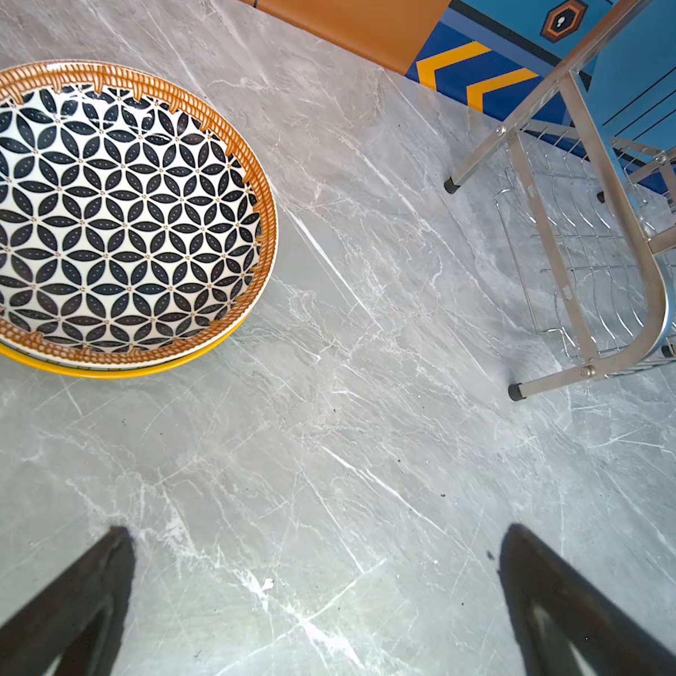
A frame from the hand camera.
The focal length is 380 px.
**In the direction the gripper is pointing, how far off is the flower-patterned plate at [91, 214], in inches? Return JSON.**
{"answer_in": 8.1}

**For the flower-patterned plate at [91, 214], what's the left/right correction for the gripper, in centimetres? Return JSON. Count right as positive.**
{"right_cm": -16.0}

